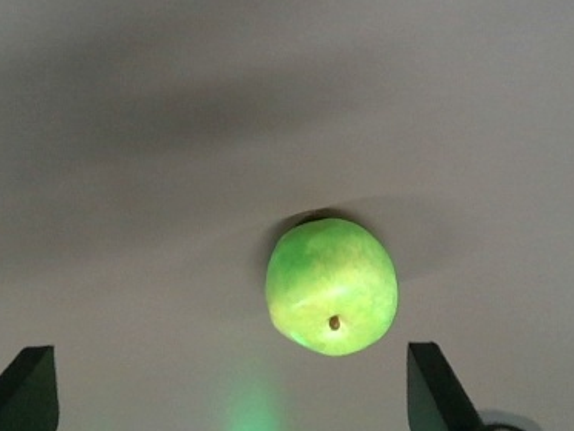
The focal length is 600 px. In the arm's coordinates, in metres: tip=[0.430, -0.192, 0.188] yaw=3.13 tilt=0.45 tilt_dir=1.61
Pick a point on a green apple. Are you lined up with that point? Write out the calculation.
Green apple: at (331, 287)
Going straight down, the gripper lands at: (238, 57)
Error right in the image ~ 0.051 m
Error up in the image ~ -0.120 m
Image right, in the arm's axes = (cos(yaw), sin(yaw)) = (cos(3.13), sin(3.13)) = (-1.000, 0.012)
Image up, in the arm's axes = (-sin(yaw), cos(yaw)) = (-0.012, -1.000)
Move = error right * image right + error up * image up = 0.051 * (-1.000, 0.012) + (-0.120) * (-0.012, -1.000) = (-0.050, 0.121) m
Target = tip + move = (0.430, -0.192) + (-0.050, 0.121) = (0.380, -0.071) m
Length of the move = sqrt((-0.050)**2 + 0.121**2) = 0.131 m
Lined up (within 0.02 m)? 0.131 >= 0.02, so no
